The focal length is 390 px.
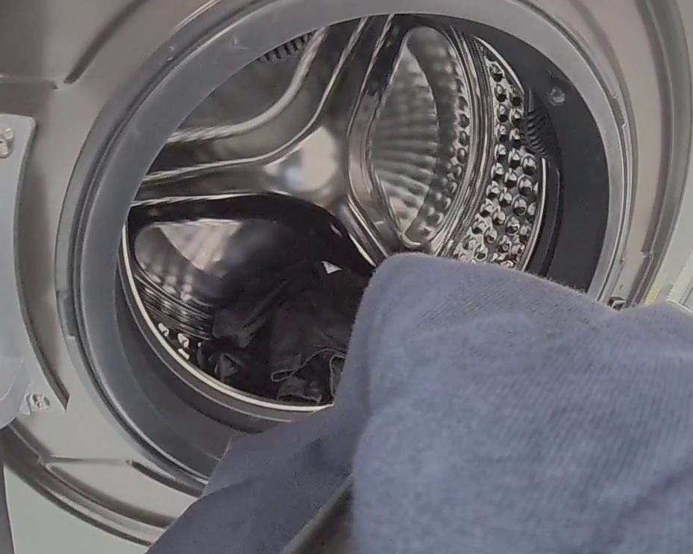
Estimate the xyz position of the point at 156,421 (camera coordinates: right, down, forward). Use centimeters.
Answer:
(-9.5, 7.0, 18.2)

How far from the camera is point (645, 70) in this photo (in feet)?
0.531

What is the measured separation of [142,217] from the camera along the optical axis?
0.416 m

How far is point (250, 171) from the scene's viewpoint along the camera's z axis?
41.7cm

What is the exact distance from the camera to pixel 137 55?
0.357 feet

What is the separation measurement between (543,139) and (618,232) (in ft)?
0.275

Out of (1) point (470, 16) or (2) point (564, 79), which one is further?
(2) point (564, 79)

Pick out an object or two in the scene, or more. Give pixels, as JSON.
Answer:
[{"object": "garment", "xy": [615, 515]}]

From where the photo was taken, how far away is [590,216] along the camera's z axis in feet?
0.734

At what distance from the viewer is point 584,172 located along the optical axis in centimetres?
20.7

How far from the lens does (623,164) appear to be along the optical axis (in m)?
0.190

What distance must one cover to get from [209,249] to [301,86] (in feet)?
0.706

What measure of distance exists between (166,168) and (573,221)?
0.394 m

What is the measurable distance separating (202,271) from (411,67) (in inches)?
13.88

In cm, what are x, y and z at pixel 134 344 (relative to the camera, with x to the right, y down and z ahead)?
(-10.7, 3.4, 18.7)

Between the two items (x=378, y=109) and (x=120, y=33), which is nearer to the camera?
(x=120, y=33)

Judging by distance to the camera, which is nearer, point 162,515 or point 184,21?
point 184,21

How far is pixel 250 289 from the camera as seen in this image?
0.486m
